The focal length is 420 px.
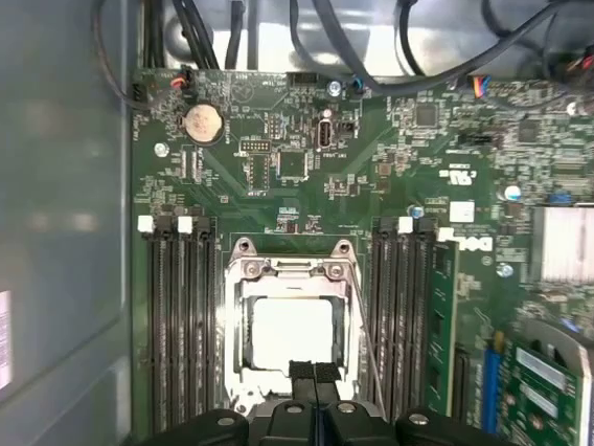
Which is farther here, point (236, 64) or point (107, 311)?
point (236, 64)

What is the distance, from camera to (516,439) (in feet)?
0.70

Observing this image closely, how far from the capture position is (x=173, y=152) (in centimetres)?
23.0

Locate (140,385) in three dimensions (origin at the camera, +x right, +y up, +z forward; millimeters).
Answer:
(-90, -94, 236)

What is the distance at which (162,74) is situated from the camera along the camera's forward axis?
0.744ft

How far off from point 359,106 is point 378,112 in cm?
1.1

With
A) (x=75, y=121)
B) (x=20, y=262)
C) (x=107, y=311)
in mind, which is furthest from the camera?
(x=107, y=311)

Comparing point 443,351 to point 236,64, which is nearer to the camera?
point 443,351

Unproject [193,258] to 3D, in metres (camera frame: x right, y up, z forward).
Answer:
(-0.058, -0.020, 0.231)

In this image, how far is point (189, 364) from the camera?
0.773ft

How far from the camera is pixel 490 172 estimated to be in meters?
0.24

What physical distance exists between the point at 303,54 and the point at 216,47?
0.168 feet

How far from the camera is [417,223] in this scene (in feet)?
0.72

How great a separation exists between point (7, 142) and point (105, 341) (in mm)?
117

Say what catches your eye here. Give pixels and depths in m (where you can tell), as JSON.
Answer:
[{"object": "thin wire lever", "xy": [365, 331]}, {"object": "cpu", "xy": [291, 333], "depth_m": 0.230}]

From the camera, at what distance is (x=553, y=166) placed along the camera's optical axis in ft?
0.78

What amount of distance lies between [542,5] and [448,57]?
6.6cm

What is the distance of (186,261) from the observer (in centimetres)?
23.0
